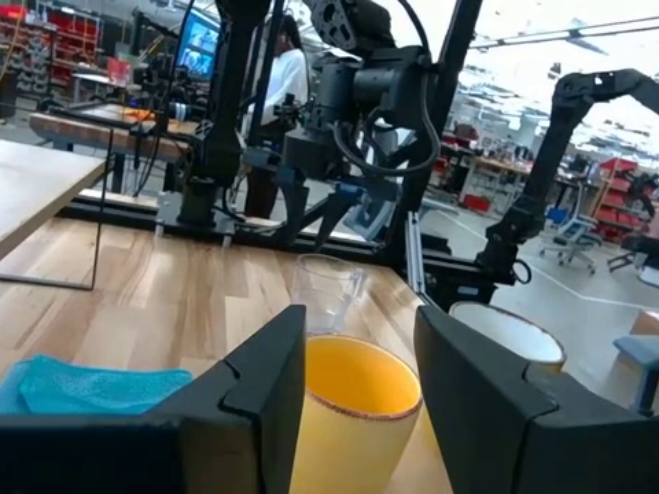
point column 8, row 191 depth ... 12.3 inches
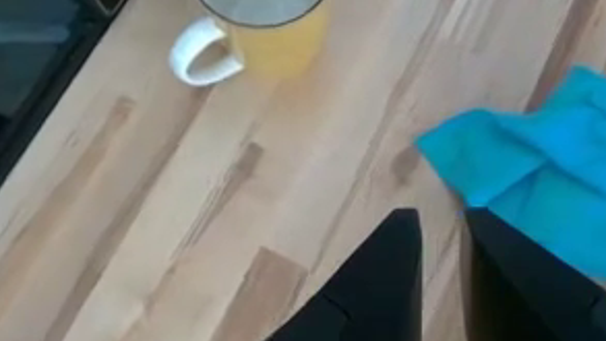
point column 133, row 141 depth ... 20.2 inches
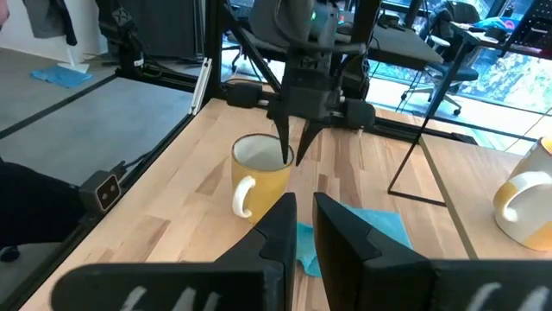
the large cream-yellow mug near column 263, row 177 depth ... 14.7 inches
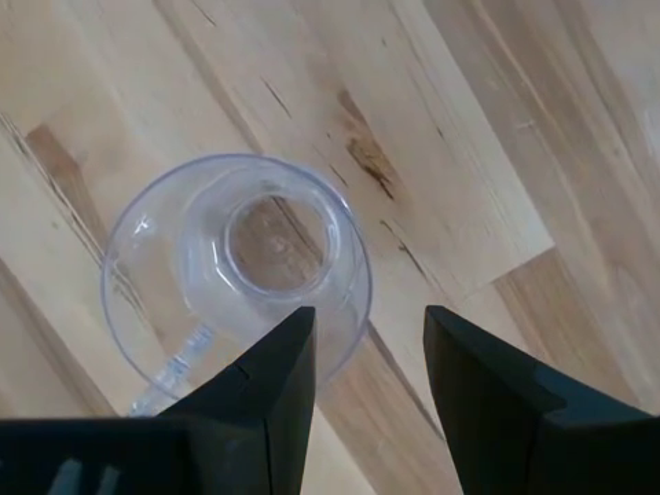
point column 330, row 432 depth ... 8.5 inches
